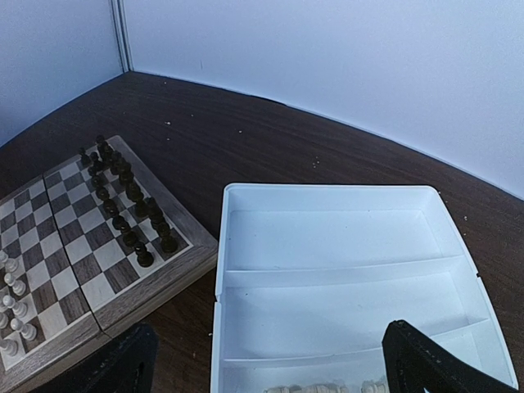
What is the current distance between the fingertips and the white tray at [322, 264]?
7.9 inches
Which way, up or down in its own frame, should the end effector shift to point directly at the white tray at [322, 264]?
down
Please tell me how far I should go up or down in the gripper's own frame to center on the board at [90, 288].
3.3 inches down
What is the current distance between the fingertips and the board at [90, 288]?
8.5 inches
